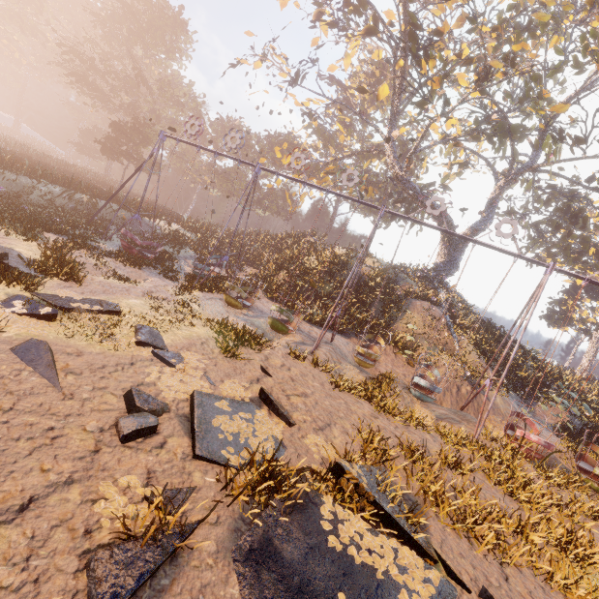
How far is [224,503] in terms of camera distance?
13.6ft

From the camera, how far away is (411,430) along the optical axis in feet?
28.4

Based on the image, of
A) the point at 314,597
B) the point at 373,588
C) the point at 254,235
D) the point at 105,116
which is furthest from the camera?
the point at 105,116

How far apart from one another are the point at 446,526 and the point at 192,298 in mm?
10473

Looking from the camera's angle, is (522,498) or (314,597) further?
(522,498)

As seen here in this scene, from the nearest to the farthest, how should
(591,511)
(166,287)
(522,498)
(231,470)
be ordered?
(231,470) < (522,498) < (591,511) < (166,287)

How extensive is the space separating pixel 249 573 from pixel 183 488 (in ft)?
4.20

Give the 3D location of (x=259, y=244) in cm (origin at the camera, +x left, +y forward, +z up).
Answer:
(355, 2792, 497)

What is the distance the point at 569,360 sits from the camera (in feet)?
132

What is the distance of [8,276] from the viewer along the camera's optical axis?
26.1 ft

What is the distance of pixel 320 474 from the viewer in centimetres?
502

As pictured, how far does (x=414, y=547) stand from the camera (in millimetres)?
4586

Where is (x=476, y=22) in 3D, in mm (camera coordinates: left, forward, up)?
(-8161, 14108, 12737)

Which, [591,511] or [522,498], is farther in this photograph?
[591,511]

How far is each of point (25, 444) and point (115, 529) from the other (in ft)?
5.44

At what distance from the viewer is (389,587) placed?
12.0 feet

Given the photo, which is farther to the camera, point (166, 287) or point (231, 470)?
point (166, 287)

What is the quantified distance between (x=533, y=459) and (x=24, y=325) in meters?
14.2

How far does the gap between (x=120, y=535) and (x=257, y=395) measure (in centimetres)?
400

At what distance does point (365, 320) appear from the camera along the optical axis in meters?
17.8

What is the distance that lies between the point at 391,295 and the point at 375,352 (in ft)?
21.3

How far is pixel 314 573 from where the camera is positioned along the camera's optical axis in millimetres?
3583

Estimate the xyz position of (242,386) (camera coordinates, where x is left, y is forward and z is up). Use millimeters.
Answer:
(1334, 7298, -2045)
